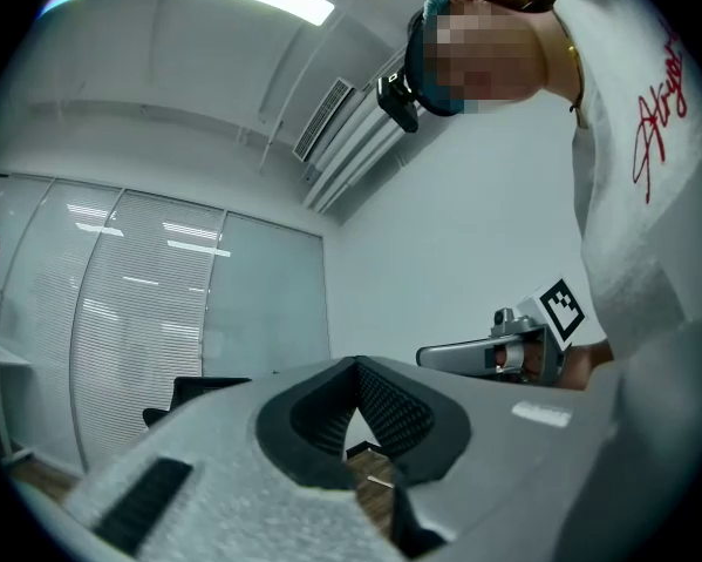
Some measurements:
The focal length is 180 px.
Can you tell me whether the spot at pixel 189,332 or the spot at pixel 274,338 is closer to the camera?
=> spot at pixel 189,332
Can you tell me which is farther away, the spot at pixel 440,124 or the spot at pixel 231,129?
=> spot at pixel 231,129
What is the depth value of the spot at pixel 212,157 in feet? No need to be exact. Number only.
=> 5
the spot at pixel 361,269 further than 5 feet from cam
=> yes
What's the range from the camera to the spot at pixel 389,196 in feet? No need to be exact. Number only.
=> 6
